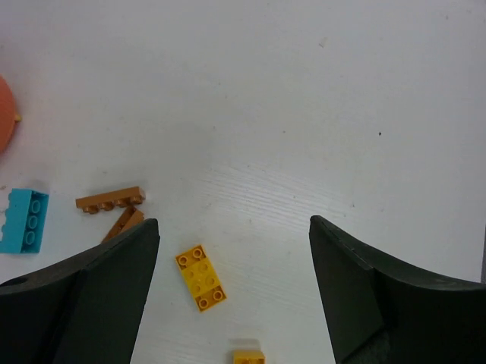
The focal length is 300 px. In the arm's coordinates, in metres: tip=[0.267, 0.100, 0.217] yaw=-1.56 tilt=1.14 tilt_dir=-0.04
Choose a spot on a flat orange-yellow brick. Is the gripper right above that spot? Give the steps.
Flat orange-yellow brick: at (201, 278)
Spot straight below the gripper: (221, 246)
Offset right in the picture ≈ -0.021 m
Offset up in the picture ≈ -0.034 m
Picture right, in the arm's axes = (cos(yaw), sin(yaw)) = (cos(-1.56), sin(-1.56)) = (0.011, -1.000)
Picture up, in the arm's axes = (-sin(yaw), cos(yaw)) = (1.000, 0.011)
Move = offset right · picture right + offset up · picture up = -0.021 · (0.011, -1.000) + (-0.034) · (1.000, 0.011) = (-0.034, 0.021) m
New position = tip + move = (0.267, 0.100) + (-0.034, 0.021) = (0.233, 0.121) m
Length of the move = √((-0.034)² + 0.021²) = 0.040 m
Lined up (within 0.02 m)? 0.040 ≥ 0.02, so no
